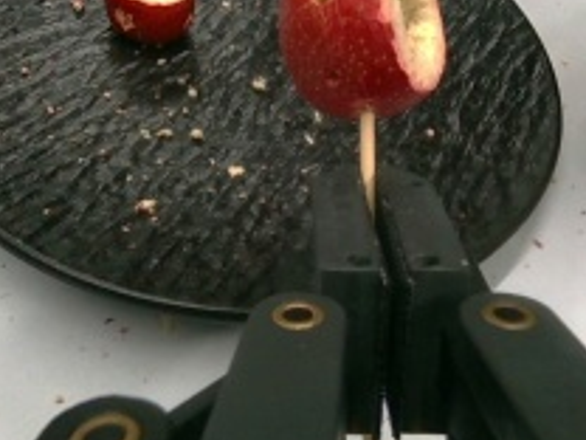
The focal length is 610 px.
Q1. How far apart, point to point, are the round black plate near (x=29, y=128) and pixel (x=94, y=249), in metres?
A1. Around 0.049 metres.

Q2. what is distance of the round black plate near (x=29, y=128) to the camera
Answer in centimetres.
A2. 17.3 centimetres or so.

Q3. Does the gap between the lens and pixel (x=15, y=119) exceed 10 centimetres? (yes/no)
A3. Yes.

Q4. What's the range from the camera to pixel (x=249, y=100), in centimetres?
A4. The depth is 20.0 centimetres.

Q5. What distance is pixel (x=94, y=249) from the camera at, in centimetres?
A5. Estimated at 14.8 centimetres.

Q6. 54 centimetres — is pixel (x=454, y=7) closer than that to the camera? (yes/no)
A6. Yes.

